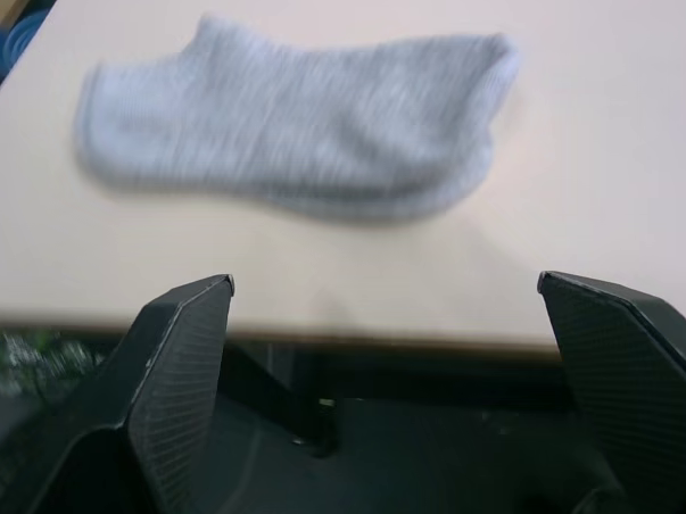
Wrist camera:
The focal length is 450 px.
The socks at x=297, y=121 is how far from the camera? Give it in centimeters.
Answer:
20.4 centimeters
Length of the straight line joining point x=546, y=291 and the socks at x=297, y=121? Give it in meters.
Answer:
0.140 meters
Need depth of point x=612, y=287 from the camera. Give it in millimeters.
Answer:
84 millimeters
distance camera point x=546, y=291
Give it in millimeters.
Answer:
103 millimeters
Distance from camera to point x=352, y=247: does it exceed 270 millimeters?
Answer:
no
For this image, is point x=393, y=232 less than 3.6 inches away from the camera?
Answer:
no
